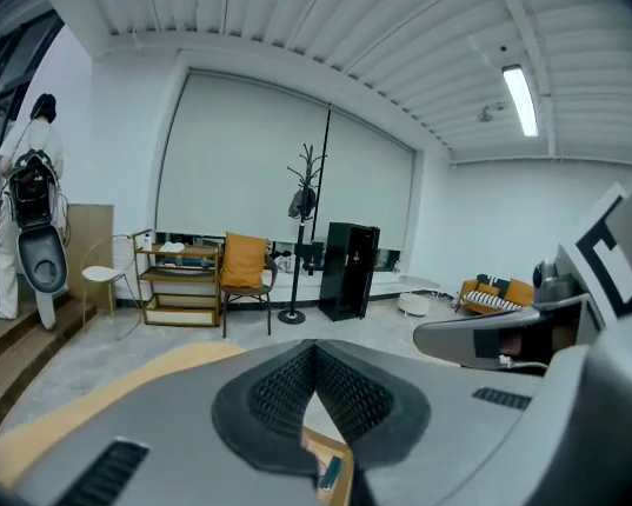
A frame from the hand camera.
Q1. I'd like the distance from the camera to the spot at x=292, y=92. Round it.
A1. 67 in.

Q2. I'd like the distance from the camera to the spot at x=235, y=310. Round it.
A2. 69 in.

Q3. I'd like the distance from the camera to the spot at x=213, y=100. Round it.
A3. 55 in.

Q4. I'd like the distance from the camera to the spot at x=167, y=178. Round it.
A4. 55 in.

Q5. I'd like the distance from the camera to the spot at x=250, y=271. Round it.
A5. 61 in.

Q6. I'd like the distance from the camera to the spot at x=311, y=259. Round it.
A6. 85 in.

